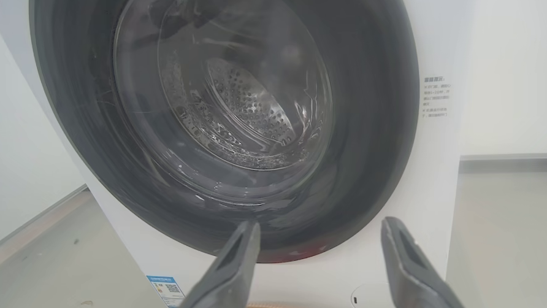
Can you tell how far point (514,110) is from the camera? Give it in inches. roughly 30.6 inches
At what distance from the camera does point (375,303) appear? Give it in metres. roughly 0.515 metres
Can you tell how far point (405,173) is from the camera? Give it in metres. roughly 0.372 metres
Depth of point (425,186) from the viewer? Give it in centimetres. roughly 37.4 centimetres
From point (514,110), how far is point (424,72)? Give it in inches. roughly 27.0 inches
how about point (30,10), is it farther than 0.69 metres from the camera no
